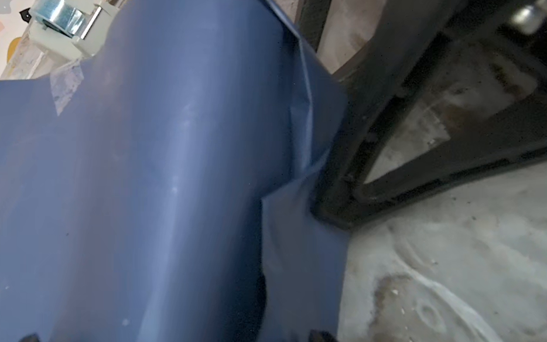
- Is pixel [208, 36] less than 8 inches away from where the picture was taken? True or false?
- True.
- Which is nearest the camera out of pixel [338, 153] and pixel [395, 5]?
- Closer: pixel [395, 5]
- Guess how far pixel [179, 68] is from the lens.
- Around 3.5 inches.
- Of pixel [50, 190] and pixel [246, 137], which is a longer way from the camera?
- Looks like pixel [50, 190].
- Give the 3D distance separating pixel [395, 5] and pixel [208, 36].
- Around 1.6 inches.
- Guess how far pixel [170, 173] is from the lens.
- About 3.3 inches.
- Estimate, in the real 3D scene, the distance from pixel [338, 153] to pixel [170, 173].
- I get 1.9 inches.
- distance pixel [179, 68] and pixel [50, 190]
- Estimated: 3.4 inches.
